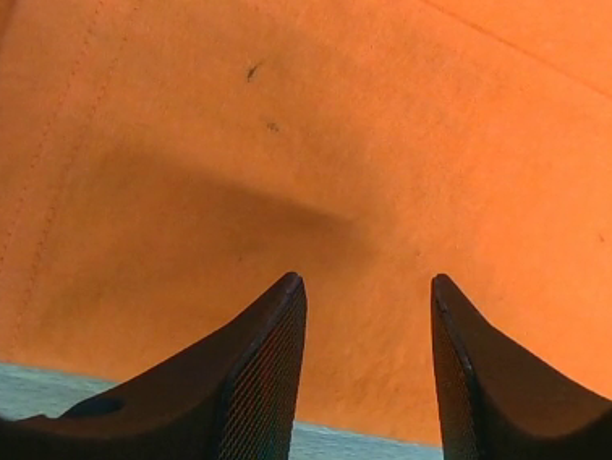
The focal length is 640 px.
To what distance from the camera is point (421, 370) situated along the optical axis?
0.192 metres

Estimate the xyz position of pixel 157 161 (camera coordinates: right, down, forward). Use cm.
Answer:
(-3.6, -1.7, 16.0)

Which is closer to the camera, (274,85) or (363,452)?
(274,85)

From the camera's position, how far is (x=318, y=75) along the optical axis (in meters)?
0.161

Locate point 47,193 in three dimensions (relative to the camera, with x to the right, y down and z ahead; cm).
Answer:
(-6.0, -0.9, 15.8)

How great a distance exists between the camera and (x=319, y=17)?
157mm

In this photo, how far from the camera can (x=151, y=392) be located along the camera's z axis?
0.274ft

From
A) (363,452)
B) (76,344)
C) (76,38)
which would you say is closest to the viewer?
(76,38)

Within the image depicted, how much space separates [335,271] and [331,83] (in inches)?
2.02

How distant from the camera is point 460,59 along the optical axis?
0.166 meters

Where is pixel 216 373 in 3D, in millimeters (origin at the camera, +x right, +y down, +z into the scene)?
(-12, 20, 90)

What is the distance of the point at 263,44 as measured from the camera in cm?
15.6

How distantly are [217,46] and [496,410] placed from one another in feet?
0.376

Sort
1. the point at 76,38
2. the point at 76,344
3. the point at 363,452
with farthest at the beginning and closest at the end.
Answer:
the point at 363,452
the point at 76,344
the point at 76,38

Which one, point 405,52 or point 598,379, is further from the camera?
point 598,379

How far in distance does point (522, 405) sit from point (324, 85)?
0.108 metres

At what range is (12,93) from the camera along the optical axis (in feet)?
0.495

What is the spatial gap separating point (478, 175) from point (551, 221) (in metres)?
0.030

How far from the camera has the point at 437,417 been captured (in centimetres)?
19.8

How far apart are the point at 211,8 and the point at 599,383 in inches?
6.70

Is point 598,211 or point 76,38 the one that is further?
point 598,211

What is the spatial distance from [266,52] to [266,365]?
0.085 m

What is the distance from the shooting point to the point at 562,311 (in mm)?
195
